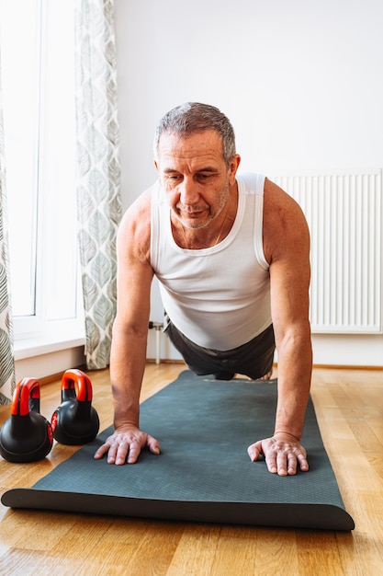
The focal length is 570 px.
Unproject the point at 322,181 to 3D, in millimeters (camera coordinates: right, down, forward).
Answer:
(878, -709, 3828)

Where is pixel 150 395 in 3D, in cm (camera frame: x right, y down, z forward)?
(-19, 50, 266)

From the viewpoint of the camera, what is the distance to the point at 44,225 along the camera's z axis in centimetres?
328

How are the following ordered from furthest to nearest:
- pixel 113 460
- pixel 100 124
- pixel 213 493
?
pixel 100 124 → pixel 113 460 → pixel 213 493

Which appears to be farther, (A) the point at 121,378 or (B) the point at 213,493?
(A) the point at 121,378

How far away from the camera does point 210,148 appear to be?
4.48 feet

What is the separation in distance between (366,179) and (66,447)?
2.89 metres

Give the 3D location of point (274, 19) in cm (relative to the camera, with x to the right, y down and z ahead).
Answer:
(57, -185, 395)

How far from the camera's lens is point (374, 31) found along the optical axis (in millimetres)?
3854

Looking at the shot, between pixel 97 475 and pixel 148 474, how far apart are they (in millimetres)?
114

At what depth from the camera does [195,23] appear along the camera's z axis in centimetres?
404

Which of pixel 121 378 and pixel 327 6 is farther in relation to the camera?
pixel 327 6

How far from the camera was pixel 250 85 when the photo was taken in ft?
13.1

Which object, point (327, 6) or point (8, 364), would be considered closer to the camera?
point (8, 364)

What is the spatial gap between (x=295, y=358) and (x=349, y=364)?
252 cm

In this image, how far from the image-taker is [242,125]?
157 inches

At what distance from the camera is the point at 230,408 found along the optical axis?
2.21m

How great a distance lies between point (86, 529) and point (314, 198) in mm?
3113

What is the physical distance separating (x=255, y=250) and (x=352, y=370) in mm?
2478

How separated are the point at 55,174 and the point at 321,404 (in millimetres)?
2093

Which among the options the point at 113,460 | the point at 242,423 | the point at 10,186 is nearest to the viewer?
the point at 113,460

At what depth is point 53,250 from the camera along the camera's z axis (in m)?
3.52

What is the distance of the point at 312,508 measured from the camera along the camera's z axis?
1.08 meters
